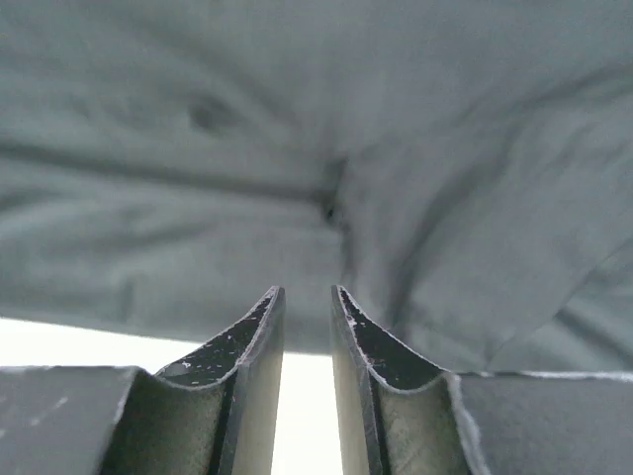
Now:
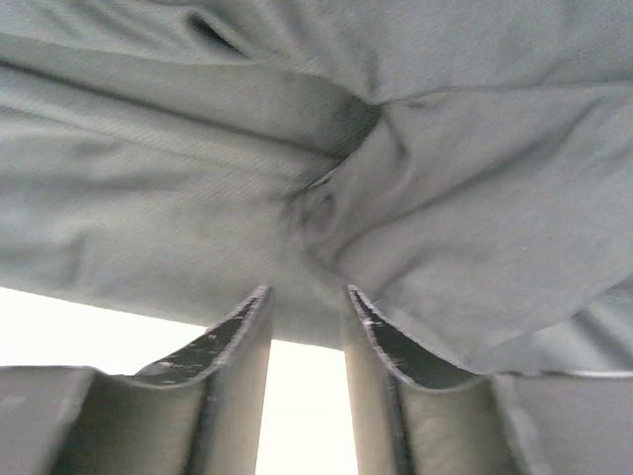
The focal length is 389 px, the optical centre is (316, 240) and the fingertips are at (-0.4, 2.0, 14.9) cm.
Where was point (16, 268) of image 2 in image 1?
[83, 309]
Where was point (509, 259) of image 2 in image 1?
[491, 267]
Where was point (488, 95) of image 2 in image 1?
[421, 137]
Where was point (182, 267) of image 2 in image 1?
[210, 298]
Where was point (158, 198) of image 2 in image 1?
[186, 245]
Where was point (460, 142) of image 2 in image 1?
[408, 178]
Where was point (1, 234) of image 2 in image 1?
[70, 284]
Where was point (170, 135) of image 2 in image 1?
[189, 197]
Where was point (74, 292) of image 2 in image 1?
[128, 325]
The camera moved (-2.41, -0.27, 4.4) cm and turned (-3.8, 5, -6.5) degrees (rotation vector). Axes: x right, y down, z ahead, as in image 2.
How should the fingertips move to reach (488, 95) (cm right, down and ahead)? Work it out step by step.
Same point in image 1: (421, 137)
Lens distortion: small
Corrected for the turn = (421, 137) rotated by (3.8, -5, 6.5) degrees = (399, 122)
Parallax in x = 399 - 488 = -89 px
Pixels from centre = 399 - 316 = 83 px
Depth = (focal length · move right - pixels from centre · move ahead) / parallax = (389 · (-2.41) - 83 · 4.4) / (-89) = (-937.49 - 365.2) / (-89) = -1302.69 / (-89) = 14.6 cm
Right of the camera = (x - centre x) · depth / focal length = (488 - 316) · 14.6 / 389 = 6.5 cm
Down from the camera = (y - centre y) · depth / focal length = (95 - 240) · 14.6 / 389 = -5.4 cm
From the fingertips = (right, down, depth) - fingertips = (6.5, -5.4, 14.6) - (-0.4, 2.0, 14.9) = (6.9, -7.4, -0.3) cm
Would the fingertips close on that exact spot? no
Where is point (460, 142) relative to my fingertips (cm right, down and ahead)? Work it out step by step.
Same point in image 1: (408, 178)
Lens distortion: small
Corrected for the turn = (408, 178) rotated by (3.8, -5, 6.5) degrees = (382, 161)
Parallax in x = 382 - 460 = -78 px
Pixels from centre = 382 - 316 = 66 px
Depth = (focal length · move right - pixels from centre · move ahead) / parallax = (389 · (-2.41) - 66 · 4.4) / (-78) = (-937.49 - 290.4) / (-78) = -1227.89 / (-78) = 15.7 cm
Right of the camera = (x - centre x) · depth / focal length = (460 - 316) · 15.7 / 389 = 5.8 cm
Down from the camera = (y - centre y) · depth / focal length = (142 - 240) · 15.7 / 389 = -4.0 cm
From the fingertips = (right, down, depth) - fingertips = (5.8, -4.0, 15.7) - (-0.4, 2.0, 14.9) = (6.2, -6.0, 0.8) cm
Would the fingertips close on that exact spot? no
